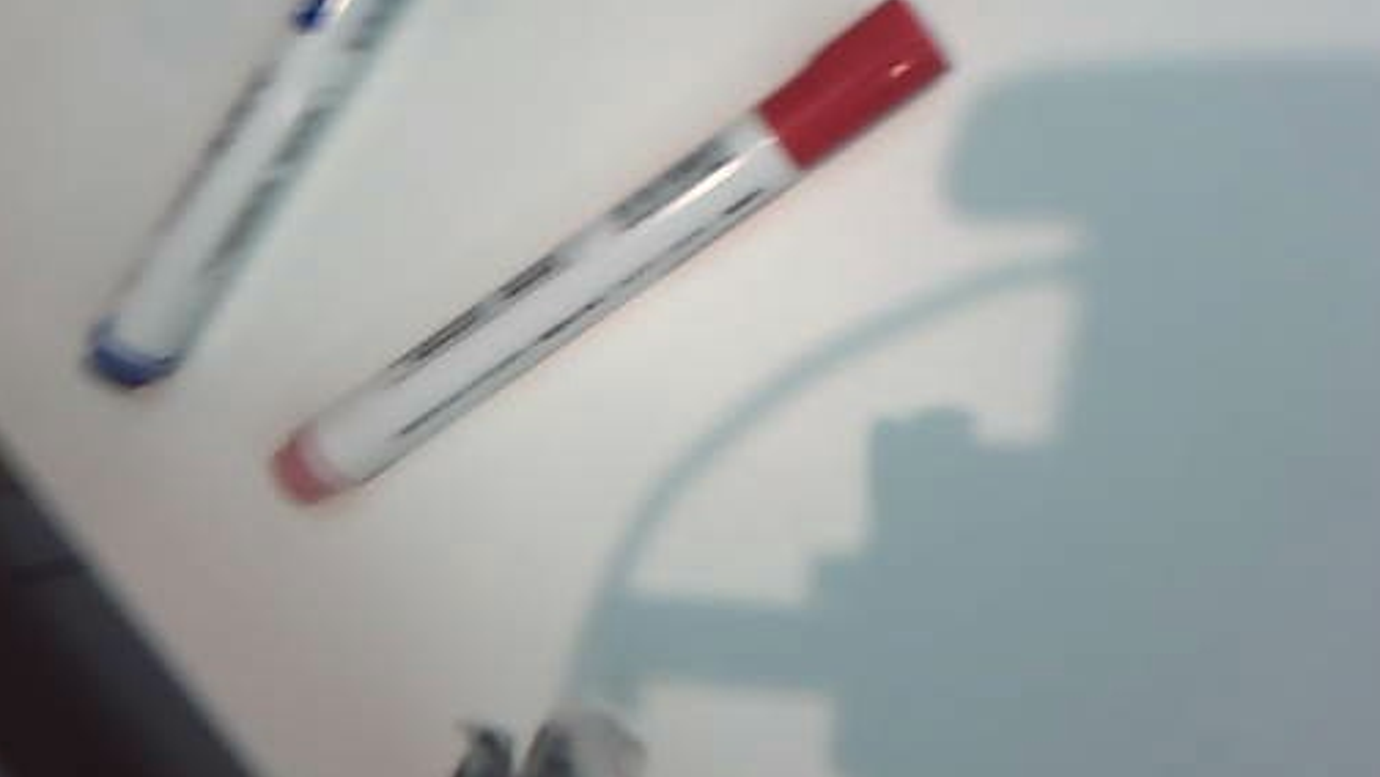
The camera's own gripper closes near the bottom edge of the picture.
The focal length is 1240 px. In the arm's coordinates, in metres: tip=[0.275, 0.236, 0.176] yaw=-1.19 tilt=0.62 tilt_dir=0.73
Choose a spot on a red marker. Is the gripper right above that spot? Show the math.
Red marker: pixel (613, 251)
Going straight down, the gripper lands at: (784, 473)
Offset right in the picture ≈ -0.033 m
Offset up in the picture ≈ 0.041 m
Picture right, in the arm's axes = (cos(yaw), sin(yaw)) = (cos(-1.19), sin(-1.19)) = (0.372, -0.928)
Picture up, in the arm's axes = (-sin(yaw), cos(yaw)) = (0.928, 0.372)
Move = offset right × picture right + offset up × picture up = -0.033 × (0.372, -0.928) + 0.041 × (0.928, 0.372) = (0.026, 0.046) m
Goal = tip + move = (0.275, 0.236) + (0.026, 0.046) = (0.301, 0.282) m
Length of the move = √(0.026² + 0.046²) = 0.053 m
Lined up (within 0.02 m)? 0.053 ≥ 0.02, so no
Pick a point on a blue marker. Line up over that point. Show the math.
Blue marker: pixel (314, 50)
Going straight down, the gripper lands at: (784, 473)
Offset right in the picture ≈ -0.092 m
Offset up in the picture ≈ 0.080 m
Picture right, in the arm's axes = (cos(yaw), sin(yaw)) = (cos(-1.19), sin(-1.19)) = (0.372, -0.928)
Picture up, in the arm's axes = (-sin(yaw), cos(yaw)) = (0.928, 0.372)
Move = offset right × picture right + offset up × picture up = -0.092 × (0.372, -0.928) + 0.080 × (0.928, 0.372) = (0.040, 0.115) m
Goal = tip + move = (0.275, 0.236) + (0.040, 0.115) = (0.315, 0.351) m
Length of the move = √(0.040² + 0.115²) = 0.122 m
Lined up before moving (within 0.02 m)? 0.122 ≥ 0.02, so no
